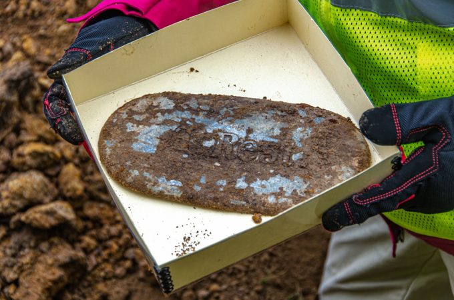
[request] From this vantage point, how far off is the black glove seen at [81, 55]? Use a full sentence.
[reply] The estimated depth of the black glove seen at [81, 55] from the camera is 0.696m.
[request] please estimate depth for the corroded metal plate seen at [230, 150]
Use a full sentence.
[reply] The range from the camera to the corroded metal plate seen at [230, 150] is 0.663m.
[request] From where this photo was taken, how far away is the spot at [153, 240]? Tell me briefly.
[reply] The spot at [153, 240] sits 0.634m from the camera.
[request] Is it the case that the spot at [267, 63] is closer to the camera than the spot at [33, 54]? Answer yes or no.
[reply] Yes
[request] need distance the spot at [33, 54] to the corroded metal plate seen at [230, 150]
Use a full sentence.
[reply] The vector from the spot at [33, 54] to the corroded metal plate seen at [230, 150] has a length of 0.327m.
[request] how far away is the spot at [211, 77] from the camera in this shot
Tell me briefly.
[reply] The spot at [211, 77] is at a depth of 0.726m.
